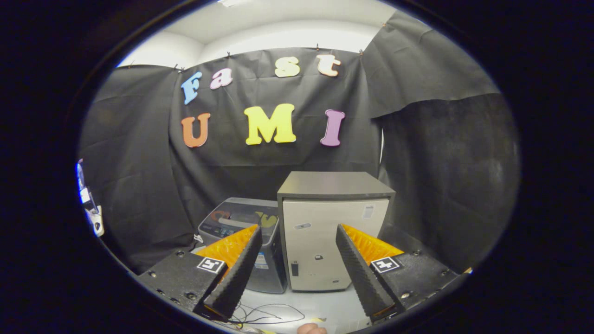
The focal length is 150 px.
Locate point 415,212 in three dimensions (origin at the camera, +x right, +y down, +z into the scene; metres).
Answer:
(0.632, 0.274, 0.607)

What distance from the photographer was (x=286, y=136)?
991mm

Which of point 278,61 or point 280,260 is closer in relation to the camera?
point 280,260

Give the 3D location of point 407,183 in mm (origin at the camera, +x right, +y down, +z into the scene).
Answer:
(607, 98, 694)

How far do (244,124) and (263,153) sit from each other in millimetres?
281

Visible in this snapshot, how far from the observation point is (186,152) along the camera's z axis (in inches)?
41.44

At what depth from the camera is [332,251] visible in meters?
0.471

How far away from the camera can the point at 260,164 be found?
3.458 feet

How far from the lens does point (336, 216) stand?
0.431m

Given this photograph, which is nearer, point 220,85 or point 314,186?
point 314,186

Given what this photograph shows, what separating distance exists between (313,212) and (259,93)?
96.4cm

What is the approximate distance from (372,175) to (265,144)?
2.592 ft

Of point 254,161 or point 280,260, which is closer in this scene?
point 280,260

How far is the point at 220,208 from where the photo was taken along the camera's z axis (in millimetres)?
722

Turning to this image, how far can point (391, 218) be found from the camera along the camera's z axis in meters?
0.823

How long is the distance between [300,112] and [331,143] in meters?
0.325

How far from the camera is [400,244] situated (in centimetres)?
67.2

